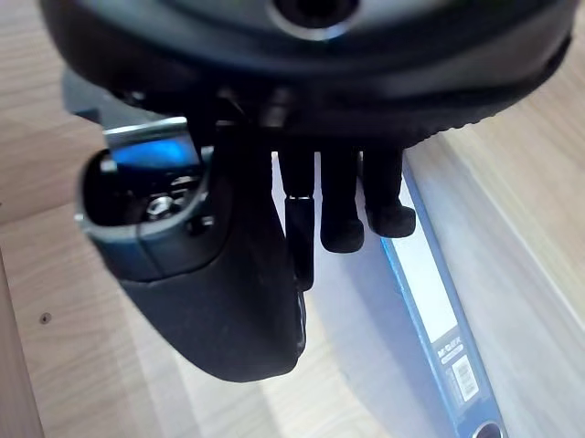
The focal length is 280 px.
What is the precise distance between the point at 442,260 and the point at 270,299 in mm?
142

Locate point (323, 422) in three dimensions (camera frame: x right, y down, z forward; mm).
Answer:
(30, 247, 342)

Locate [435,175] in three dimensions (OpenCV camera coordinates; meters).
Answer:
(0.077, -0.027, 0.155)

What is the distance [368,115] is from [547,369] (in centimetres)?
18.3

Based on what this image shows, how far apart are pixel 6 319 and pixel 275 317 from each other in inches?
14.92

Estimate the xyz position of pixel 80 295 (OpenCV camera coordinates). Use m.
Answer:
(-0.276, 0.090, 0.347)

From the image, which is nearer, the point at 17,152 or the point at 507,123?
the point at 507,123

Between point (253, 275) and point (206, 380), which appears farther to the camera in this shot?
point (206, 380)

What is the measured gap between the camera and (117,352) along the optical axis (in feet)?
1.097

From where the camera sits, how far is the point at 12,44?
0.207 metres

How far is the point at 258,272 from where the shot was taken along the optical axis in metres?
0.062

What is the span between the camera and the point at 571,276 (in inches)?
4.82

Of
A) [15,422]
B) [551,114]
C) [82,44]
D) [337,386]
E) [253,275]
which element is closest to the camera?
[82,44]

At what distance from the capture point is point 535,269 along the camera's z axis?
13.4 cm

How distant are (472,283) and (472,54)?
0.161 metres

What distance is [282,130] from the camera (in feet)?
0.202

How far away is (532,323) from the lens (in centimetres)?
14.5

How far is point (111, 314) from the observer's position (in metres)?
0.346

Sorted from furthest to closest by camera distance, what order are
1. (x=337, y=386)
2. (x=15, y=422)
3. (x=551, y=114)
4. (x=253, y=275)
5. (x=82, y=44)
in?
(x=337, y=386) → (x=15, y=422) → (x=551, y=114) → (x=253, y=275) → (x=82, y=44)

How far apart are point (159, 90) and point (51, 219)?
448 mm

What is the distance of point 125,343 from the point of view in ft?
1.112

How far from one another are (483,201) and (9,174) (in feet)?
1.477

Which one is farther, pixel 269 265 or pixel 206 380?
pixel 206 380
